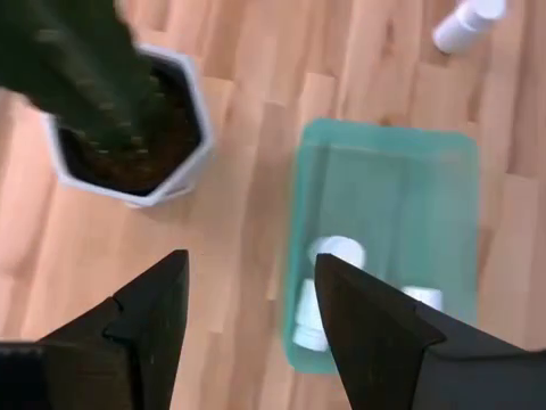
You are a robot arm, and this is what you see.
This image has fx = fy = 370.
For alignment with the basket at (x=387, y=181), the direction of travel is right.
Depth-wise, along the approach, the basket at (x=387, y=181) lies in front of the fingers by 33.4 centimetres.
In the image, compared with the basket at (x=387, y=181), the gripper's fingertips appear lower.
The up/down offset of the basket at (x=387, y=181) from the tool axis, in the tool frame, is 6.6 centimetres down.
